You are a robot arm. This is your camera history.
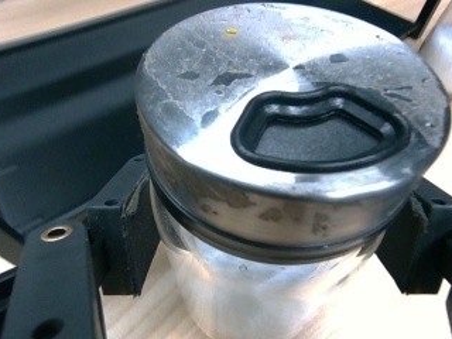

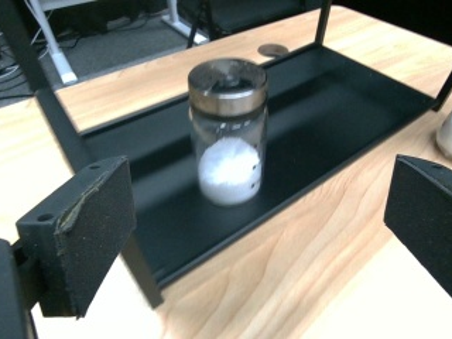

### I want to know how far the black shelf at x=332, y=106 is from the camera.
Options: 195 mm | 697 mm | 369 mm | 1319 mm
369 mm

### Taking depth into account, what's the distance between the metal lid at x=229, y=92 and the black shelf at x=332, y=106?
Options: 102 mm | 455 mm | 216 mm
216 mm

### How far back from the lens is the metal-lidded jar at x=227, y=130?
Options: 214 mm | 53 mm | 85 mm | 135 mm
214 mm

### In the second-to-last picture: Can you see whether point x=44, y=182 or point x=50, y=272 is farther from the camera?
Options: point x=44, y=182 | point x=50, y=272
point x=44, y=182

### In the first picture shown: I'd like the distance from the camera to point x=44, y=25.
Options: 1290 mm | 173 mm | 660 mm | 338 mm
338 mm

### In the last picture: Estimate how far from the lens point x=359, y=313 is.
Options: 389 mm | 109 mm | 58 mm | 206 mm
206 mm

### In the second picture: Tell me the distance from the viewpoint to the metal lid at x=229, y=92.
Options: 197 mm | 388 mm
197 mm

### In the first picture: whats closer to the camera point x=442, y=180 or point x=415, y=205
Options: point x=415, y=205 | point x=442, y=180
point x=415, y=205

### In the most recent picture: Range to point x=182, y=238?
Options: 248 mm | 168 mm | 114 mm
248 mm

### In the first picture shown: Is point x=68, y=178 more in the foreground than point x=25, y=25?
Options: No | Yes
Yes

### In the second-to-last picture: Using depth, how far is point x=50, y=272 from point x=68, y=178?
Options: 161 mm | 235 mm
161 mm

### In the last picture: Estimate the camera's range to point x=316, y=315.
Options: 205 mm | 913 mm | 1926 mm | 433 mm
205 mm

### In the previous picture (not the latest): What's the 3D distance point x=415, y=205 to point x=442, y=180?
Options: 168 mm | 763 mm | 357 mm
168 mm

